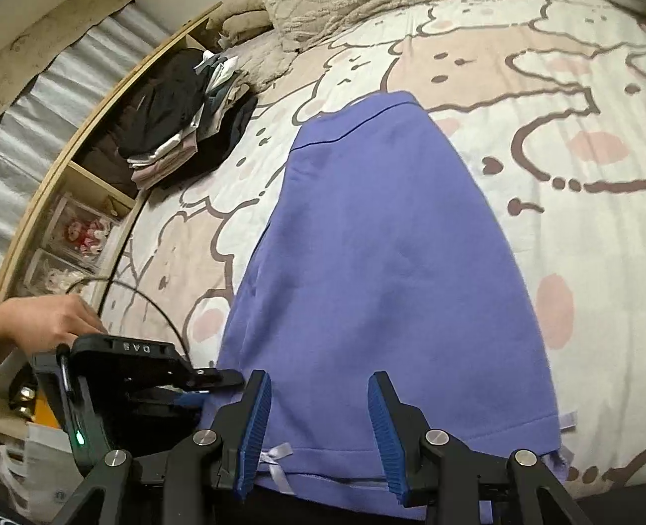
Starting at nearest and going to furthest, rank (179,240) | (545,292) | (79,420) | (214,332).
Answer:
1. (79,420)
2. (545,292)
3. (214,332)
4. (179,240)

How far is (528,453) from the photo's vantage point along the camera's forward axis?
0.06m

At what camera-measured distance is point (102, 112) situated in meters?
0.62

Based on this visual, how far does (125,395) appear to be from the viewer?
0.628 feet

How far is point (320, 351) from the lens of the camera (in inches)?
8.62

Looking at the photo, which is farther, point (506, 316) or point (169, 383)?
point (169, 383)

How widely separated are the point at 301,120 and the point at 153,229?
387 mm

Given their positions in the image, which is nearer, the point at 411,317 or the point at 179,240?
the point at 411,317

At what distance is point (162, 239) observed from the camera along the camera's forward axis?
538 millimetres

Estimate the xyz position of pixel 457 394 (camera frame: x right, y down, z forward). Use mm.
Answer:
(77, 73, 151)

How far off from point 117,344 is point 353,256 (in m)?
0.19

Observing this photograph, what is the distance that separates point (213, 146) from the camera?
577 mm

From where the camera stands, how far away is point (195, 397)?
238 millimetres

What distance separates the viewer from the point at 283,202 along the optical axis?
31.9 centimetres

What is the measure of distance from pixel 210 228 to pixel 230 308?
0.18 meters

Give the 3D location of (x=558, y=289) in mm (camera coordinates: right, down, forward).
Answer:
(152, 12, 155)

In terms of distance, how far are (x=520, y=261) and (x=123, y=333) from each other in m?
0.57

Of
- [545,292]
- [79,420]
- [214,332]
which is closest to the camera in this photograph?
[79,420]

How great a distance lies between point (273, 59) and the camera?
2.321 ft

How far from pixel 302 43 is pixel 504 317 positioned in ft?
2.99

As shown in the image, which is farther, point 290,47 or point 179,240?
point 290,47

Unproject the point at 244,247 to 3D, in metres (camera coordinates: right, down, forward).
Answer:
(-0.096, -0.020, 0.372)
